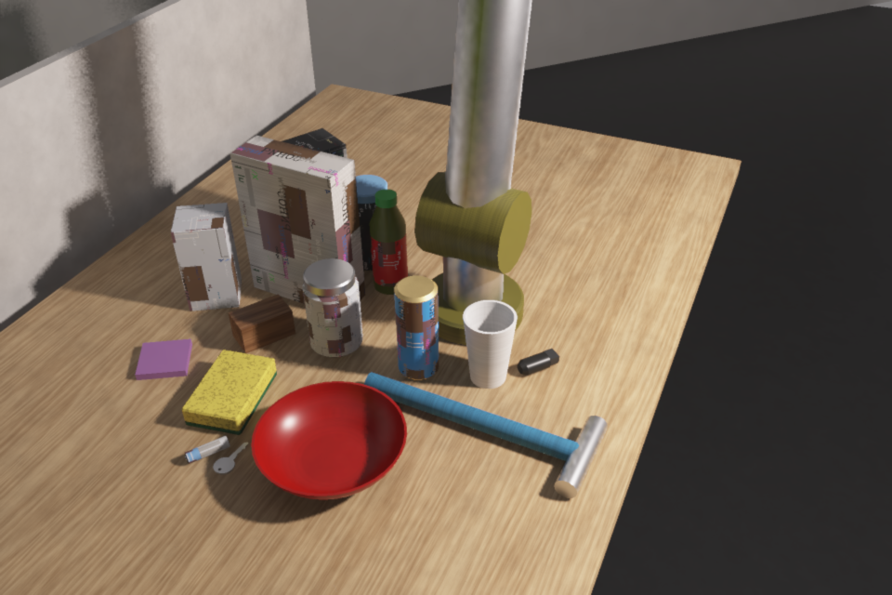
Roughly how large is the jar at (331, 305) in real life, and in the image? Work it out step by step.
Actual size ≈ 12.9 cm
Edge pixels: (328, 258), (336, 356)
Size in pixels = √((336 - 328)² + (356 - 258)²) = 98 px
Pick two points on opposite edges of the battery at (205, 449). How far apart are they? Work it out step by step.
Actual size ≈ 5.1 cm
Edge pixels: (185, 458), (228, 441)
Size in pixels = √((228 - 185)² + (458 - 441)²) = 46 px
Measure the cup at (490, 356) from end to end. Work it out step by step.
Actual size ≈ 11.1 cm
Edge pixels: (490, 300), (490, 388)
Size in pixels = 388 - 300 = 88 px
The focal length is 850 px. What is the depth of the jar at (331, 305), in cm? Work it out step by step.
Distance from the camera = focal length · actual size / size in pixels = 850 · 12.9 / 98 = 111.9 cm
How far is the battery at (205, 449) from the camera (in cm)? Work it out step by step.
Distance from the camera = focal length · actual size / size in pixels = 850 · 5.1 / 46 = 94.2 cm
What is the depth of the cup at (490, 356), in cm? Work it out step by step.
Distance from the camera = focal length · actual size / size in pixels = 850 · 11.1 / 88 = 107.2 cm
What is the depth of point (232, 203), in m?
1.442
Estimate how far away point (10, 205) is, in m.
1.200
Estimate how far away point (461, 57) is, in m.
0.979
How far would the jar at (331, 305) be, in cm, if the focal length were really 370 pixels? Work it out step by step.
Distance from the camera = focal length · actual size / size in pixels = 370 · 12.9 / 98 = 48.7 cm
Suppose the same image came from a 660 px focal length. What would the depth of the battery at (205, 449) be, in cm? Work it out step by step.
Distance from the camera = focal length · actual size / size in pixels = 660 · 5.1 / 46 = 73.2 cm
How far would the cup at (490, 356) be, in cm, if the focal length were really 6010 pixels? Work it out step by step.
Distance from the camera = focal length · actual size / size in pixels = 6010 · 11.1 / 88 = 758.1 cm
